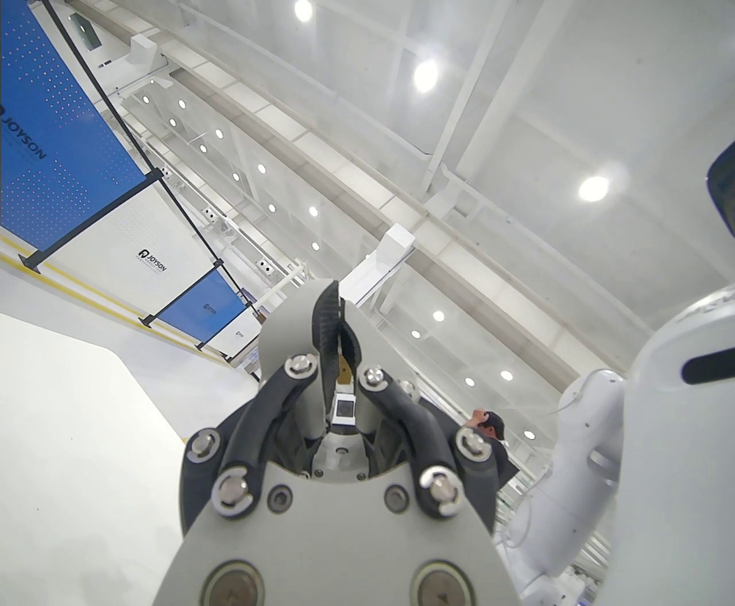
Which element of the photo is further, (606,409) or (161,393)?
(161,393)

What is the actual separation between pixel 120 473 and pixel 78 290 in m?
2.694

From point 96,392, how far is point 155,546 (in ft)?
0.920

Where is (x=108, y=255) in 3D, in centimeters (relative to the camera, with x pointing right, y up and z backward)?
(-204.9, 43.3, -225.0)

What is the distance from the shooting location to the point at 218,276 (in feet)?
11.689

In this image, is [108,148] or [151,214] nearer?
[108,148]

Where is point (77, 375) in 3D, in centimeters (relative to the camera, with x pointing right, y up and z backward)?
(-45.1, -11.6, -42.9)

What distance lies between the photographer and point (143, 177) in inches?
80.26

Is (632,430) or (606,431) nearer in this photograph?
(632,430)

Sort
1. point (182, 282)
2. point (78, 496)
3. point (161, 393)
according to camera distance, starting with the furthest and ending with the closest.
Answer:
point (182, 282)
point (161, 393)
point (78, 496)

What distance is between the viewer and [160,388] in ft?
7.267

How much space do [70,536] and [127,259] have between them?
2878 millimetres

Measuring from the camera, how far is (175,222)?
2552mm

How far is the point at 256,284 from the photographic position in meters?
6.593

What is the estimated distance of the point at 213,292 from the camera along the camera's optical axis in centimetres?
370.3

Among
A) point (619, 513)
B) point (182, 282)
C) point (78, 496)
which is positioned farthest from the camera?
point (182, 282)

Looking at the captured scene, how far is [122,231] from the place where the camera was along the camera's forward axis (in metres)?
2.199

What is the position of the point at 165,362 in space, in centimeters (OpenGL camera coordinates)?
(-185.6, -57.7, -273.3)

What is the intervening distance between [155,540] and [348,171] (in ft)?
15.931

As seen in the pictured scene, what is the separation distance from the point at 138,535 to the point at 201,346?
444.9 centimetres

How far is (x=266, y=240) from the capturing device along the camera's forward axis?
267.88 inches

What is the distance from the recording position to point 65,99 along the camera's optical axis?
135.9cm

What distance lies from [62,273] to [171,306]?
4.218 ft
